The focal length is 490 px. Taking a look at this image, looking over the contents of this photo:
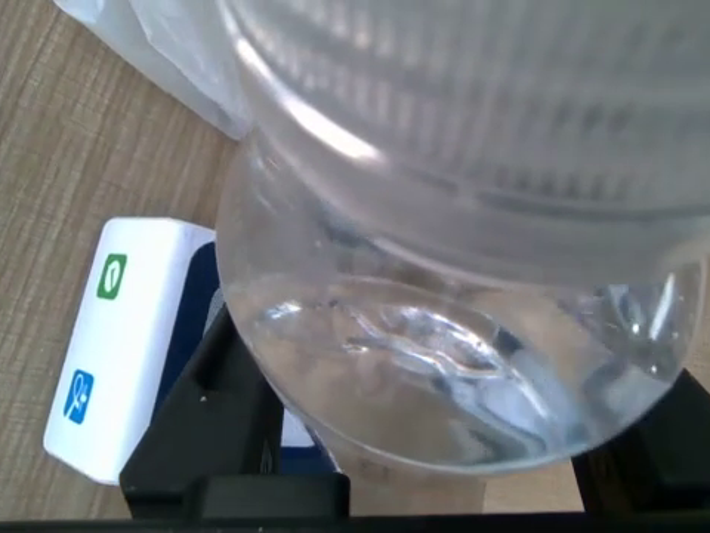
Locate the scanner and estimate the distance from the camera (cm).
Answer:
(117, 369), 17.6 cm

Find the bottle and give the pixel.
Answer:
[488,222]

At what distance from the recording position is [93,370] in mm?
183

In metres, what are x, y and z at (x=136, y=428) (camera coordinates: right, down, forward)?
(-0.076, 0.056, 0.170)

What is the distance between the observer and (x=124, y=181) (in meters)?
0.22

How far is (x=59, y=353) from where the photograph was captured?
0.20m

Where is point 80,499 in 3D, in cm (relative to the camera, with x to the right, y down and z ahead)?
(-11.4, 9.7, 20.4)

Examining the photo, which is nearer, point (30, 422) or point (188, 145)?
point (30, 422)

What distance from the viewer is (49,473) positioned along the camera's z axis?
19.7 centimetres

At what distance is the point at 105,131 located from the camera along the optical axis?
0.21 meters

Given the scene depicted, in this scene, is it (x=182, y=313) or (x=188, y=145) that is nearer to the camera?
(x=182, y=313)

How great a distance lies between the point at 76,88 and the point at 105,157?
30 mm

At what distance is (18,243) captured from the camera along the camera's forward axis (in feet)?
0.63

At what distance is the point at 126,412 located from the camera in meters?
0.17

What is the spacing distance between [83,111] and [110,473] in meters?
0.15

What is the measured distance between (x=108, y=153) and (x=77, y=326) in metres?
0.08

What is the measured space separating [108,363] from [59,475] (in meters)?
0.06

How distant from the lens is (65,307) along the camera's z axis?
20.3 centimetres
